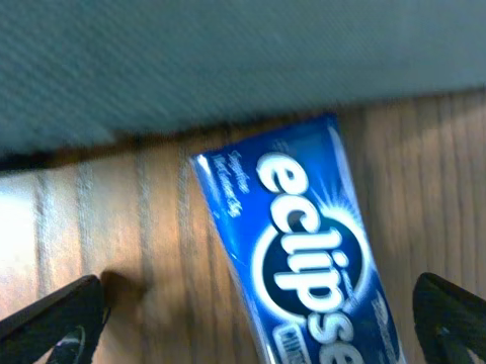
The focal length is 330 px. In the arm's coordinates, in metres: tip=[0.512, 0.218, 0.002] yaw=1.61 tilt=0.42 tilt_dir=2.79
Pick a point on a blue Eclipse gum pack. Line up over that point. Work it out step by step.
Blue Eclipse gum pack: pixel (274, 178)
Spot straight below the gripper: (252, 301)
Offset right in the image: about 0.003 m
Offset up in the image: about 0.036 m
Image right, in the arm's axes = (cos(yaw), sin(yaw)) = (cos(1.61), sin(1.61)) = (-0.039, 0.999)
Image up, in the arm's axes = (-sin(yaw), cos(yaw)) = (-0.999, -0.039)
Move = offset right * image right + offset up * image up = 0.003 * (-0.039, 0.999) + 0.036 * (-0.999, -0.039) = (-0.036, 0.002) m
New position = tip + move = (0.512, 0.218) + (-0.036, 0.002) = (0.476, 0.220) m
Distance to move = sqrt((-0.036)^2 + 0.002^2) = 0.036 m
Already lined up (within 0.02 m)? 0.036 >= 0.02, so no
